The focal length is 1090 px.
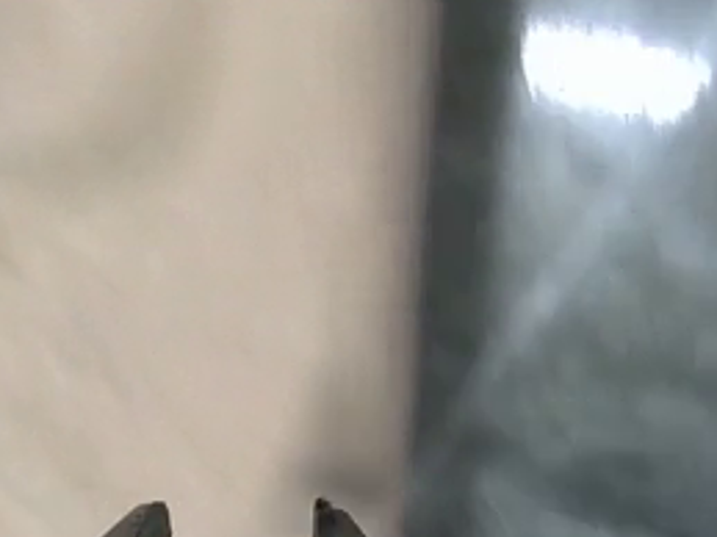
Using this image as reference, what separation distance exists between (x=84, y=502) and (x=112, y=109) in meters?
0.092

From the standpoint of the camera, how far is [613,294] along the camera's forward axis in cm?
14.2

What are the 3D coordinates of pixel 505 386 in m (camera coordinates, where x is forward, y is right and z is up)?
(0.156, 0.021, -0.017)

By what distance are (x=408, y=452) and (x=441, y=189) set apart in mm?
45

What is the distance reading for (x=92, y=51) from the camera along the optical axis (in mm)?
178

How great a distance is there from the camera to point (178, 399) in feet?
0.650

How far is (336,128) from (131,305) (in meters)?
0.061

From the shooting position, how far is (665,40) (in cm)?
12.7

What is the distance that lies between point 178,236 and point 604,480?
79 mm

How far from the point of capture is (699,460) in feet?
0.469

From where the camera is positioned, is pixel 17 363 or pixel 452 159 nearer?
pixel 452 159

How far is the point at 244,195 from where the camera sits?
171mm

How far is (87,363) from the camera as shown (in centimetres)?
21.0

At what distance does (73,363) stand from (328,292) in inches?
2.76

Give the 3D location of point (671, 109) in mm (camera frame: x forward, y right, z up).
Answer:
(130, 35, 18)

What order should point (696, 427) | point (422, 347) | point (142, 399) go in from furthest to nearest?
point (142, 399), point (422, 347), point (696, 427)

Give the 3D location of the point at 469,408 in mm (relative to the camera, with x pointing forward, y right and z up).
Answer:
(161, 16, -21)

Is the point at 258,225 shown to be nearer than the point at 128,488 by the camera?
Yes

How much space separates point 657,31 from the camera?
12.8cm

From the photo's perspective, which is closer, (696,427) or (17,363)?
(696,427)

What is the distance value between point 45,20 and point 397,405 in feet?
0.281

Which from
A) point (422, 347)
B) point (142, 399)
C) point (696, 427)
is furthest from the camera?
point (142, 399)

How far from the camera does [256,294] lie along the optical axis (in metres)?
0.177
